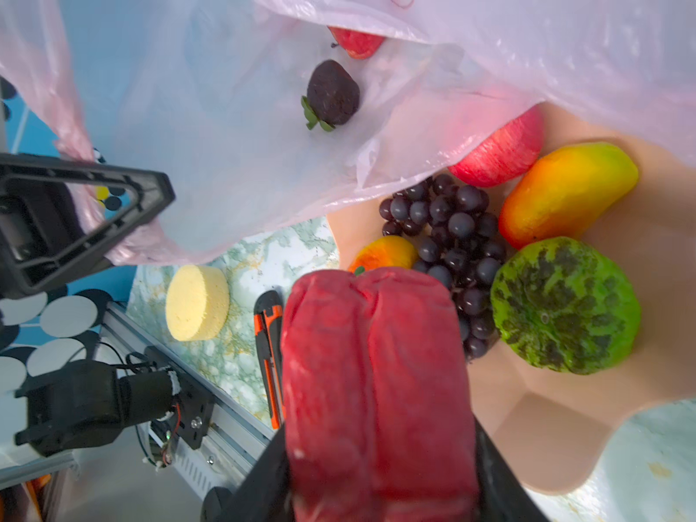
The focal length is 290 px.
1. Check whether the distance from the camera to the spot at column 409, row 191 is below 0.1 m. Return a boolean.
False
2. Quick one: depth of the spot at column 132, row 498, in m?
Roughly 0.498 m.
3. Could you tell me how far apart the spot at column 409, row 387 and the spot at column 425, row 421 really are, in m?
Roughly 0.008 m.
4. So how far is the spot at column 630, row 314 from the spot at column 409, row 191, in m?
Roughly 0.150 m.
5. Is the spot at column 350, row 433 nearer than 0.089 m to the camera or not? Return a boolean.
True
